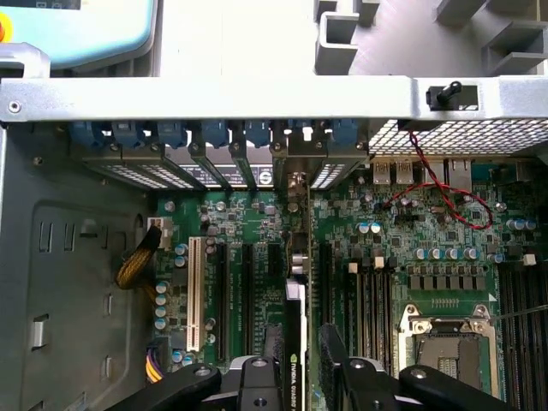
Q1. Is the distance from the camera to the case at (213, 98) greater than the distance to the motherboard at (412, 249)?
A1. No.

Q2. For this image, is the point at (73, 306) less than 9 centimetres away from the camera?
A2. No.

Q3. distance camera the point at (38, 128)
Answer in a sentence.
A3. Along the camera's viewing axis, the point at (38, 128) is 14.6 centimetres out.

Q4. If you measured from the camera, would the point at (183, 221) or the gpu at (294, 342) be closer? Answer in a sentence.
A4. Between the point at (183, 221) and the gpu at (294, 342), the one that comes first in depth is the gpu at (294, 342).

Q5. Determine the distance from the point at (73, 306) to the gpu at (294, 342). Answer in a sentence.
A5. The real-world distance between the point at (73, 306) and the gpu at (294, 342) is approximately 12.4 centimetres.

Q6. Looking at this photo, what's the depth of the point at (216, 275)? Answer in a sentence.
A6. The z-distance from the camera to the point at (216, 275) is 26.9 centimetres.

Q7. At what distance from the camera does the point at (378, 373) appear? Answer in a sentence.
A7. The point at (378, 373) appears at a camera distance of 9.2 centimetres.

